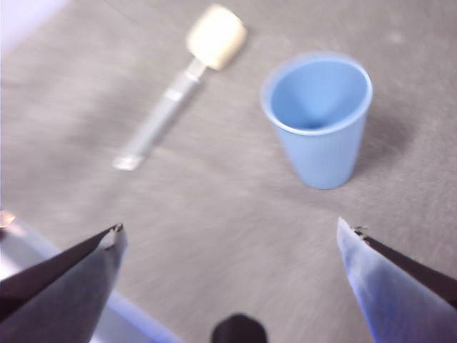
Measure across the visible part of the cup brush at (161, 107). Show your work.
Real size ≈ 27.4 cm
Endpoints: (115, 166), (235, 14)
Apparent size = √((235 − 115)² + (166 − 14)²) = 194 px
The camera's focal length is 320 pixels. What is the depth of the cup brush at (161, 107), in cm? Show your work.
Distance from the camera = focal length × real size ÷ apparent size = 320 × 27.4 ÷ 194 = 45.2 cm
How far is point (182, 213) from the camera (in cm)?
36.1
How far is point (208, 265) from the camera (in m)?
0.320
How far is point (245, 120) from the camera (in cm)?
41.1
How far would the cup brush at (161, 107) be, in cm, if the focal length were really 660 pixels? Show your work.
Distance from the camera = focal length × real size ÷ apparent size = 660 × 27.4 ÷ 194 = 93.2 cm
